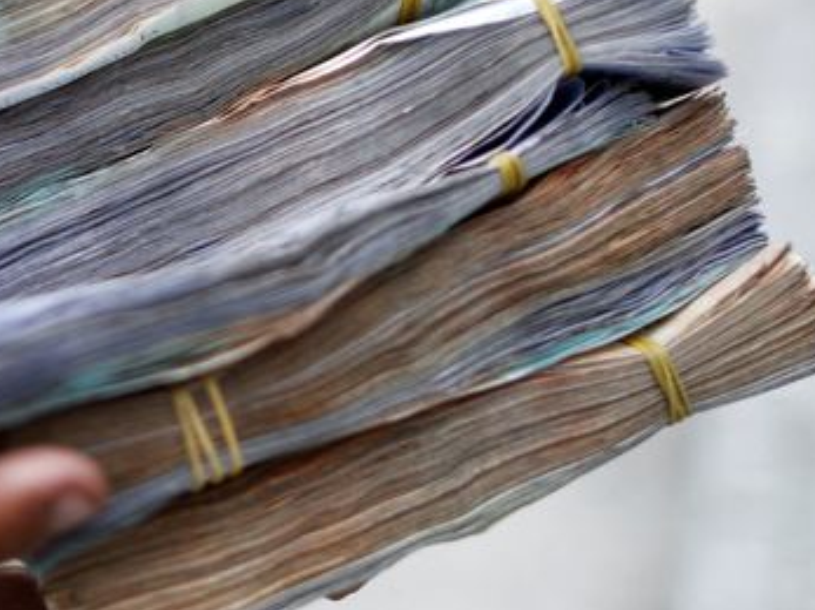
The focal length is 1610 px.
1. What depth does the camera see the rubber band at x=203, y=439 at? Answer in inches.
approx. 11.9 inches
